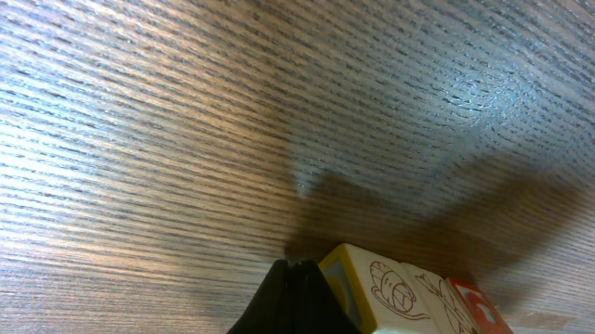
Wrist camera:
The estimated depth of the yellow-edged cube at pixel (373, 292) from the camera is 8.9 centimetres.
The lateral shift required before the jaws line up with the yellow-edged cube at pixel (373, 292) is 2.3 centimetres right.
